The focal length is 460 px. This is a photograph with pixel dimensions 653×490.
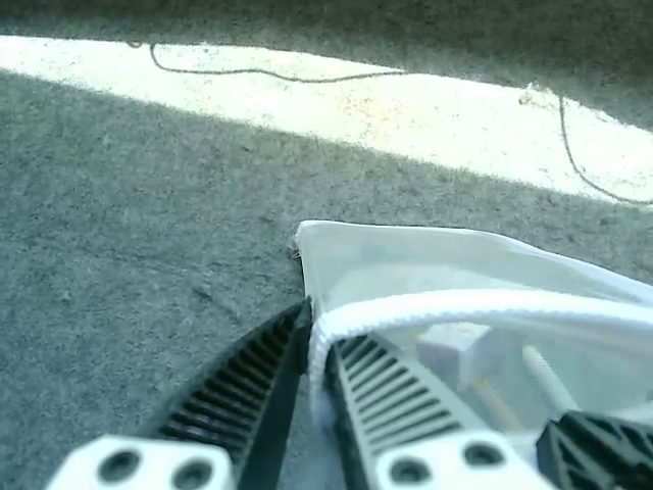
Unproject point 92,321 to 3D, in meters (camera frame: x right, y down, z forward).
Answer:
(-0.149, 0.048, 0.295)

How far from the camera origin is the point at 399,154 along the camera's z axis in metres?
0.330

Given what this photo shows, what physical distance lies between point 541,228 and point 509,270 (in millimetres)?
47

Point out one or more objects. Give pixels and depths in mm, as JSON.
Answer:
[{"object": "thin stick", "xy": [551, 378], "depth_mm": 277}, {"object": "pale block", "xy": [449, 346], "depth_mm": 277}]

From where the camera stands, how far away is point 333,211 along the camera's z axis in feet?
1.039

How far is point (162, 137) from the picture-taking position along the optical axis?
332 millimetres

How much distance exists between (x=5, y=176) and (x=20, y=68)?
0.089m

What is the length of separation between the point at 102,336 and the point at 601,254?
331 millimetres

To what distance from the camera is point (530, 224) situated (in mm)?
316

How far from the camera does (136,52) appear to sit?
352 mm

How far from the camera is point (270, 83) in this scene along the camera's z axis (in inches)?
13.59

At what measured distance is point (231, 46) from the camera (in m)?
0.354

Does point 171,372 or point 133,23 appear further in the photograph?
point 133,23

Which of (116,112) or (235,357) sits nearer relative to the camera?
(235,357)

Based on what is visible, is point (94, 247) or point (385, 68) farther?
point (385, 68)

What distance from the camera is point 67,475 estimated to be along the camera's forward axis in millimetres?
68

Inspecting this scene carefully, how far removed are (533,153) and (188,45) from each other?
10.59 inches

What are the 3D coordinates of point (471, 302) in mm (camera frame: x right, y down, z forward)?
(33, 13, 106)
